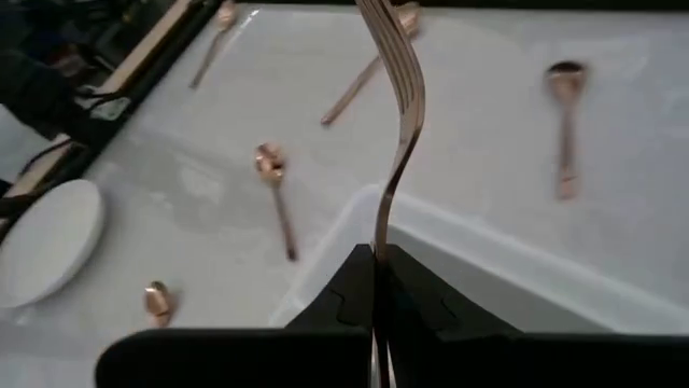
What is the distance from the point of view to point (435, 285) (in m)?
0.08

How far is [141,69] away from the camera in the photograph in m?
0.67

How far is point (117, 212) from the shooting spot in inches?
20.24

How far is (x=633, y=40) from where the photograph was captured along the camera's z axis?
342 mm

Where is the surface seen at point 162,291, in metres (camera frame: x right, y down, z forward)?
(-0.207, 0.109, 0.390)

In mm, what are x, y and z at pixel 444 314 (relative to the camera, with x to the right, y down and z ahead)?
(18, 22, 63)

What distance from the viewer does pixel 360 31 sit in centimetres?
50.3

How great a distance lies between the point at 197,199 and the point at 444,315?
17.98 inches

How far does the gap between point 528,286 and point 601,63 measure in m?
0.24

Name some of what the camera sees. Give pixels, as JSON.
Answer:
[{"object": "slim rose-gold fork", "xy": [410, 116]}]

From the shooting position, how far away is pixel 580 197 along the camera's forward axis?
294 millimetres

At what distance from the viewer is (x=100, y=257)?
48.2 centimetres

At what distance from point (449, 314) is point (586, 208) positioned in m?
0.29

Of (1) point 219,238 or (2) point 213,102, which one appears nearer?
(1) point 219,238

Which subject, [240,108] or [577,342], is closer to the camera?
[577,342]

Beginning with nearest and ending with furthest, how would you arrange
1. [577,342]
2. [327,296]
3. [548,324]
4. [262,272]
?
[577,342] → [327,296] → [548,324] → [262,272]

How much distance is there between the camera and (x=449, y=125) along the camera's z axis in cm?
37.5

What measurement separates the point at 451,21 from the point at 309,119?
0.731ft
